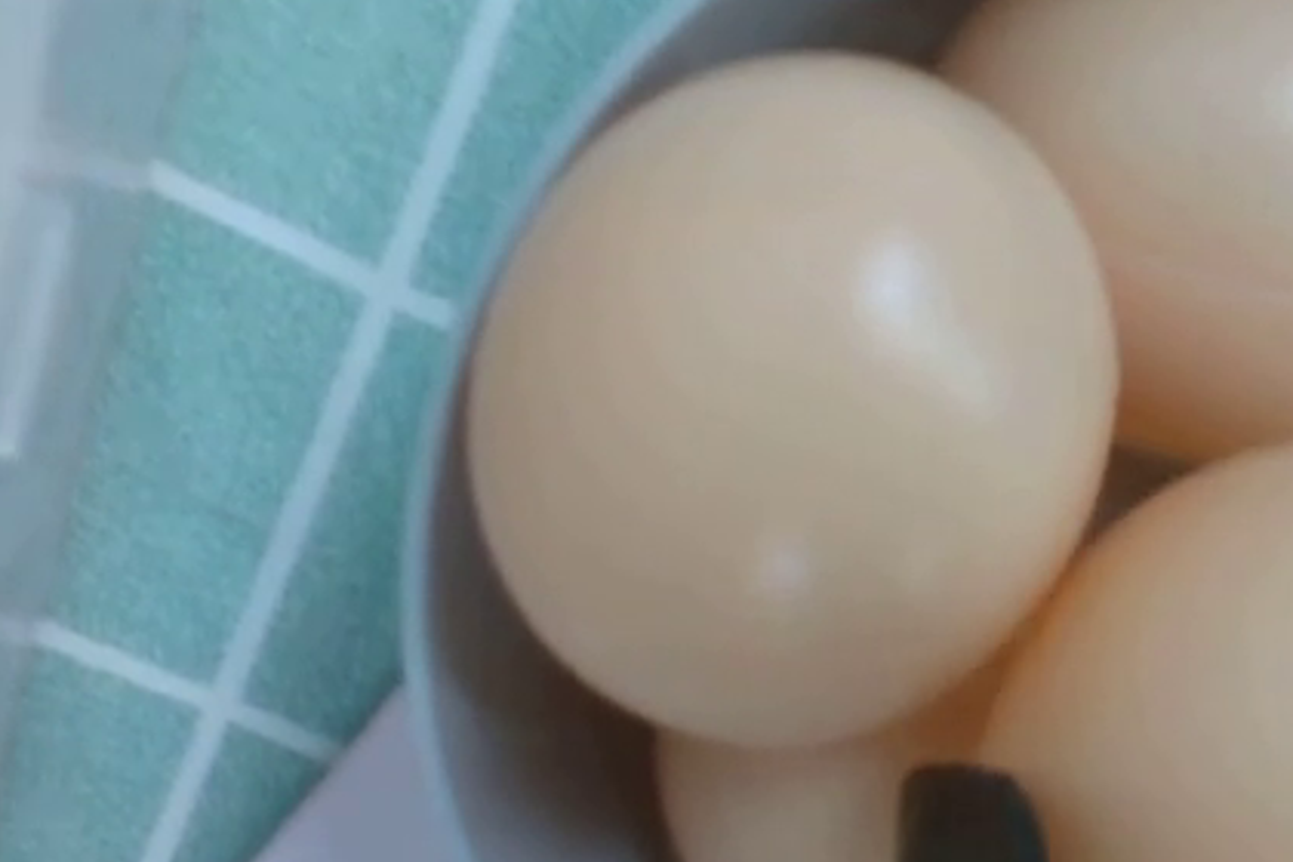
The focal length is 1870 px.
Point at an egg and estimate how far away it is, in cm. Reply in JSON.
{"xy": [801, 389], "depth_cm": 11.1}
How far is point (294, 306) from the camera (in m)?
0.181
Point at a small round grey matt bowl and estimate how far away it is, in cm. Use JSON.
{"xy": [521, 823], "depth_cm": 15.1}
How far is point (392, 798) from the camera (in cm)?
19.4
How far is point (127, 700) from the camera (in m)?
0.194
